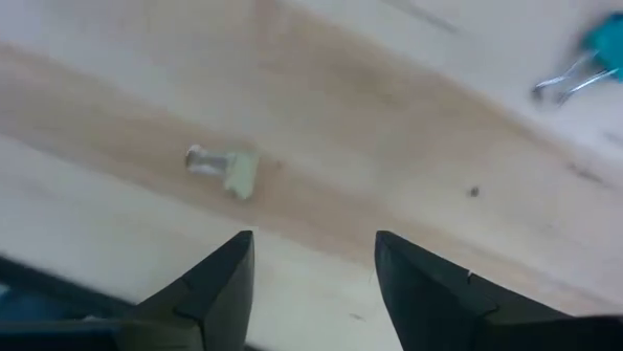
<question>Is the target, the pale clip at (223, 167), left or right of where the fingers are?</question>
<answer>left</answer>
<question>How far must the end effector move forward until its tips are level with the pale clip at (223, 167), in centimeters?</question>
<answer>2.0 centimeters</answer>
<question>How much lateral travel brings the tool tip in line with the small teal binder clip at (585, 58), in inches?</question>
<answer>2.7 inches right</answer>
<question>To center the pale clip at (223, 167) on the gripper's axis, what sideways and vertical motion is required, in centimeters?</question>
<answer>3.4 centimeters left, then 2.1 centimeters up</answer>
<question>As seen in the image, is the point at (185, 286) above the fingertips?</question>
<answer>no</answer>
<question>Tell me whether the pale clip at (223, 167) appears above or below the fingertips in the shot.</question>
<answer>above</answer>
